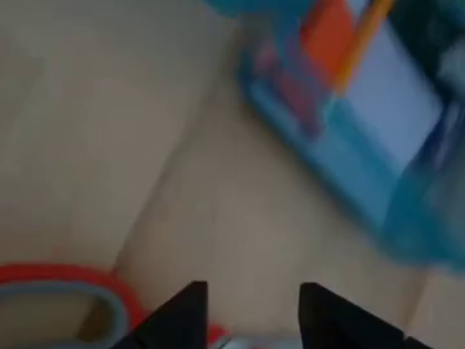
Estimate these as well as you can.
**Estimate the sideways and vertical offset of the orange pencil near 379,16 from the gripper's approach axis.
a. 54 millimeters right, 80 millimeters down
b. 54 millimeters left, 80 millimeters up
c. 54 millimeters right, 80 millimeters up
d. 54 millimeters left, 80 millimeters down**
c. 54 millimeters right, 80 millimeters up

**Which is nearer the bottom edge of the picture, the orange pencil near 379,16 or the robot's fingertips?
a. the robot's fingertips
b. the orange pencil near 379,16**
a. the robot's fingertips

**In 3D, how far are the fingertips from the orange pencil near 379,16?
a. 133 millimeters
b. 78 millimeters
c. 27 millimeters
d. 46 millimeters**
a. 133 millimeters

